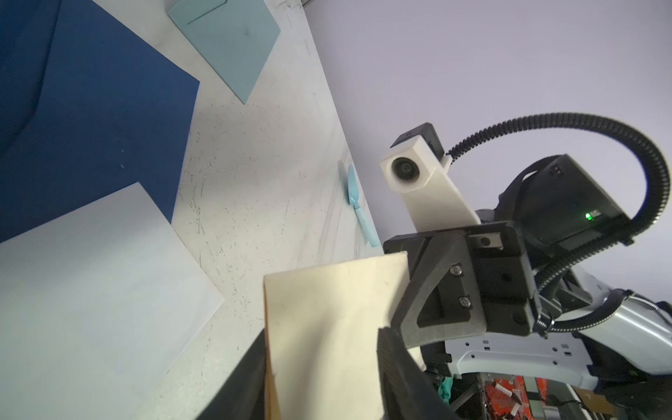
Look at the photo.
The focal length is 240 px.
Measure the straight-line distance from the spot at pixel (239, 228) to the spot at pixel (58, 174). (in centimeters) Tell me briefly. Best guess: 14.6 centimeters.
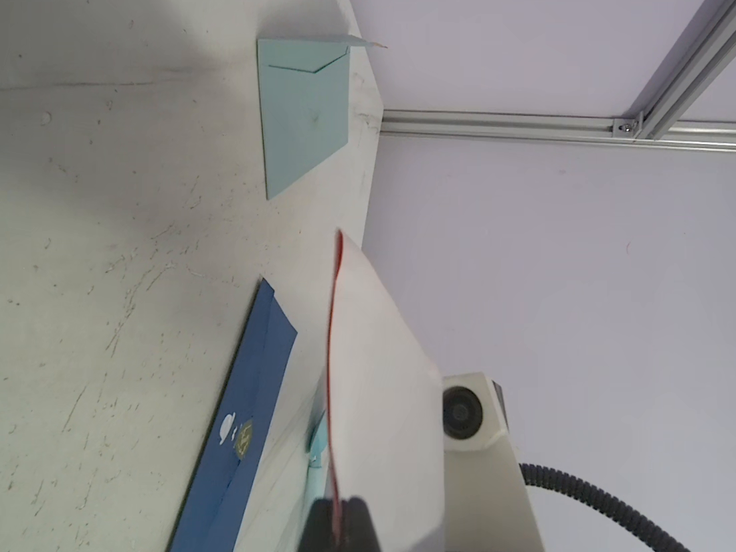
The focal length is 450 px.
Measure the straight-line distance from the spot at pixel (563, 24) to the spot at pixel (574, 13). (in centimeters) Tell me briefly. Best guess: 1.8 centimeters.
